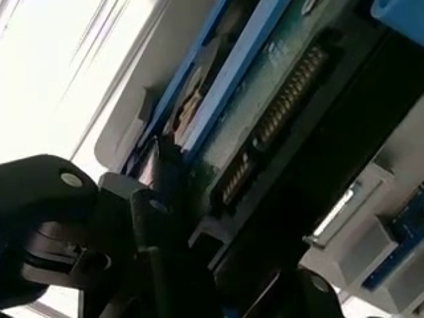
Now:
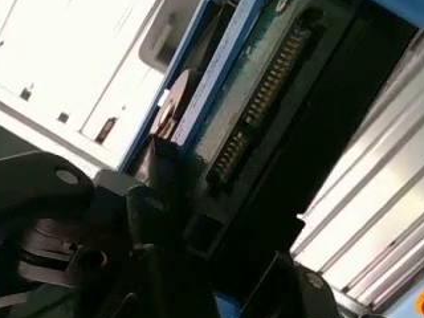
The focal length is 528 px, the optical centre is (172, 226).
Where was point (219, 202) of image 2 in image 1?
moved
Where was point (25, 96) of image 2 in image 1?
out of view
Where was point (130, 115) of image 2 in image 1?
hidden
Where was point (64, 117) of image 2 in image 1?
out of view
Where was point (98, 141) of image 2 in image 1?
hidden
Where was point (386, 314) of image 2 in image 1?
out of view
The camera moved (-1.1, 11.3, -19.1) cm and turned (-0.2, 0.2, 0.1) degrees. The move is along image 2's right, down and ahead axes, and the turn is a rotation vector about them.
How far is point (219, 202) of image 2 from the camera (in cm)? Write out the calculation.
Same point in image 1: it moved, so can't triangulate
Depth ≈ 12.2 cm
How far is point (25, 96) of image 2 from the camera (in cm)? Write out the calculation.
Same point in image 1: out of view, so can't triangulate
Depth ≈ 49.6 cm
